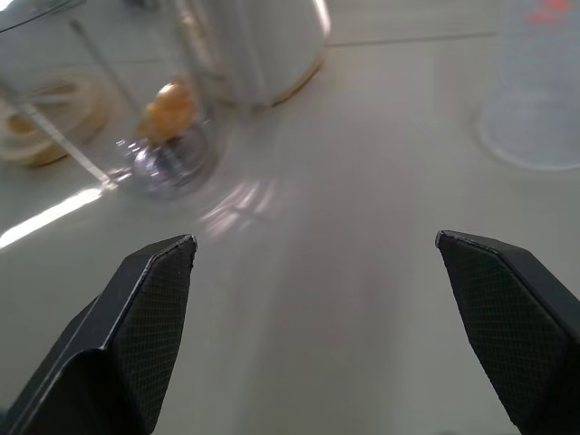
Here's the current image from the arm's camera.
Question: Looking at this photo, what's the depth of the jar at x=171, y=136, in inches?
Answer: Roughly 11.9 inches

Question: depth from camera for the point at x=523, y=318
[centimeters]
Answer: Roughly 6.6 centimeters

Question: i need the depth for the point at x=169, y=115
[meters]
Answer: Roughly 0.298 meters

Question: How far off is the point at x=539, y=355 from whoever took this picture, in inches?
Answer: Roughly 2.4 inches

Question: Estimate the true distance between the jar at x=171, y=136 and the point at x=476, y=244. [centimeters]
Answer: Roughly 27.0 centimeters

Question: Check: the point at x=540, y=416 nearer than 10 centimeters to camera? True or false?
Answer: True

